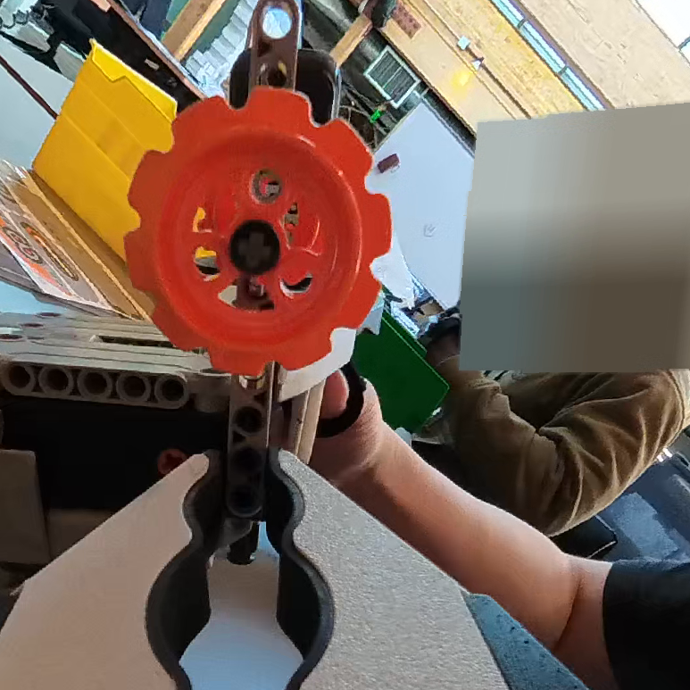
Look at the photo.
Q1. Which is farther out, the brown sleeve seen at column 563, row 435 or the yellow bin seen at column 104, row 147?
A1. the brown sleeve

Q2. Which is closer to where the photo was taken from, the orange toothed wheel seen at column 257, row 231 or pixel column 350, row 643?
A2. pixel column 350, row 643

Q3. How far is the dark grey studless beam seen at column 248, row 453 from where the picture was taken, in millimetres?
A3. 135 millimetres

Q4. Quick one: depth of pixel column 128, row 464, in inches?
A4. 5.6 inches

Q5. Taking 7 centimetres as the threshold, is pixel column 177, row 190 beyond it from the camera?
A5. yes

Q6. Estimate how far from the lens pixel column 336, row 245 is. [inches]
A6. 4.7 inches

